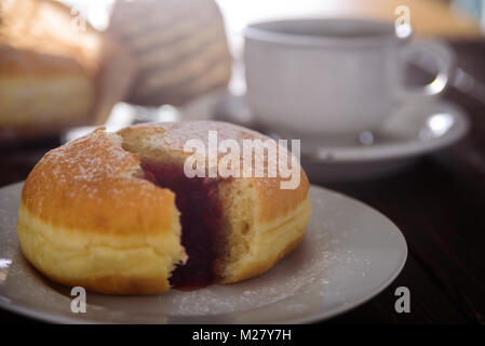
Q1. From the white saucer at x=355, y=156, how far is the white coffee cup at x=333, y=72, in cm? Digits only.
A1. 5.5

Q2. what length is the jam-filled donut at x=153, y=212
Give it in cm. Digits only.
A2. 10.0

Q3. When you look at this photo, can you tell me which of the two, the jam-filled donut at x=153, y=212 or the white saucer at x=355, y=156, is positioned farther away from the camera that took it?
A3. white saucer

Q4. The white coffee cup — how long is it, in cm? Digits only.
A4. 10.1

